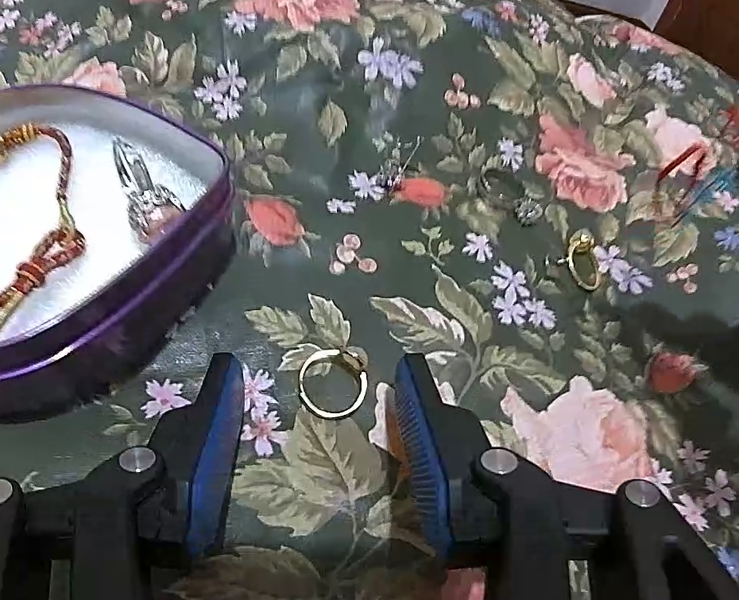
measured depth of the setting seen at column 582, row 259:
185 mm
measured depth of the point at column 323, row 184:
176 mm
measured depth of the point at column 239, row 28:
184 mm
